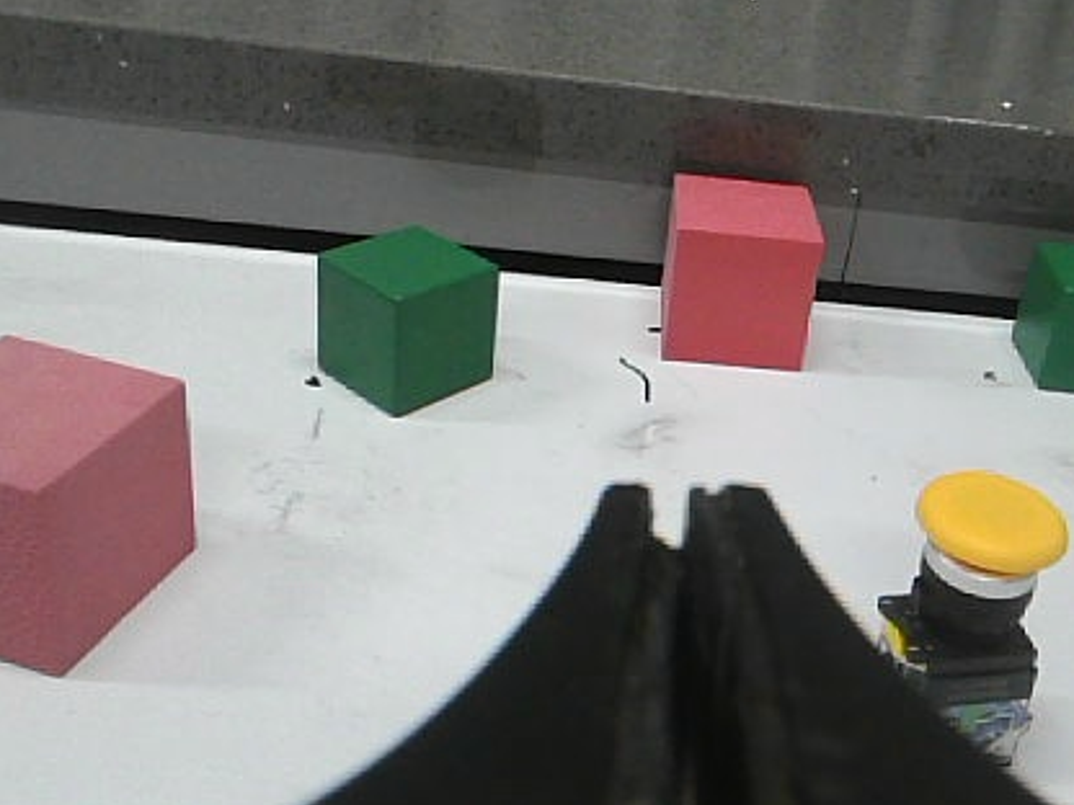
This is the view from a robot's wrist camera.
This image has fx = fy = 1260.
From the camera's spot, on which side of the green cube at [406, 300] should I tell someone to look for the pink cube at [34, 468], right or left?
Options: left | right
left
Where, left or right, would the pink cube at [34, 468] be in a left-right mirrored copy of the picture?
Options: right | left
right
